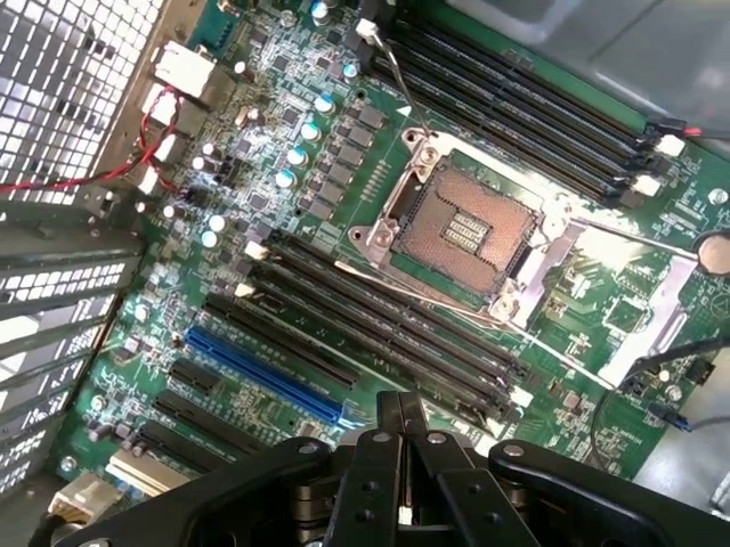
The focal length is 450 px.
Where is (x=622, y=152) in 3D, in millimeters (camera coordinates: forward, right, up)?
(214, 124, 61)

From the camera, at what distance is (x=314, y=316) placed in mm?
231

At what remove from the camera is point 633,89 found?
0.203 meters

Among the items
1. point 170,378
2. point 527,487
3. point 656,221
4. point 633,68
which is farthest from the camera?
point 170,378

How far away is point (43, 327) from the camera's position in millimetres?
193

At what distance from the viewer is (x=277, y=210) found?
23.2cm

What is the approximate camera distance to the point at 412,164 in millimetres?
220

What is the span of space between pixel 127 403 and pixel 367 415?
13.5cm

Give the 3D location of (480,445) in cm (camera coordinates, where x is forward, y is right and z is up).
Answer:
(23.8, 6.2, -8.9)

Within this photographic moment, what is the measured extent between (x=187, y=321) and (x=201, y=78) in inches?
4.85

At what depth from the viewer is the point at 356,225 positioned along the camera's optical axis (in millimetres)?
230

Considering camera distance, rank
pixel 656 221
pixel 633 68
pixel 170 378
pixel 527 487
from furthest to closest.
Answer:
pixel 170 378 > pixel 656 221 > pixel 633 68 > pixel 527 487

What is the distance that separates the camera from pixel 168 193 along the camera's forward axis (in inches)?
9.22

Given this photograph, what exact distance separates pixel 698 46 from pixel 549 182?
7.7 cm

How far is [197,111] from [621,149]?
206mm

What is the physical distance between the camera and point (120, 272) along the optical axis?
0.745 feet

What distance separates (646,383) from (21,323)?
288mm

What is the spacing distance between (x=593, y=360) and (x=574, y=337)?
0.016m

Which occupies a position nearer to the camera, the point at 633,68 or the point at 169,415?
the point at 633,68

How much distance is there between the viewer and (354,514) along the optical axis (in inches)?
2.97

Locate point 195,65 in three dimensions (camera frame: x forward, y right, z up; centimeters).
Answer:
(19.8, -7.5, 9.5)

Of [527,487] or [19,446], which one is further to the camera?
[19,446]

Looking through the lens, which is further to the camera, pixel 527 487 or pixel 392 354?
pixel 392 354
